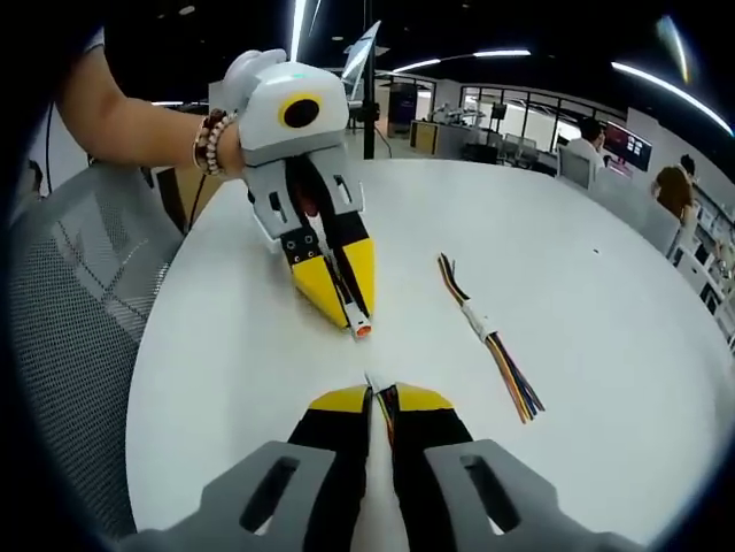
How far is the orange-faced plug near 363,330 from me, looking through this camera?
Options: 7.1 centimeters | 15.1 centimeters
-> 15.1 centimeters
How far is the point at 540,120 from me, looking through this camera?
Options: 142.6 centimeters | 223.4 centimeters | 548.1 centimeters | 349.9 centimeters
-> 349.9 centimeters
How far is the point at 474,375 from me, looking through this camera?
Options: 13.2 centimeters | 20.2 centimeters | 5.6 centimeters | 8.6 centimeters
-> 13.2 centimeters
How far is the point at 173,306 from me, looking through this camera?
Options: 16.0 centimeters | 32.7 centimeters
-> 16.0 centimeters
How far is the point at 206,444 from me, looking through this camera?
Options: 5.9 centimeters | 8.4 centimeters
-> 8.4 centimeters
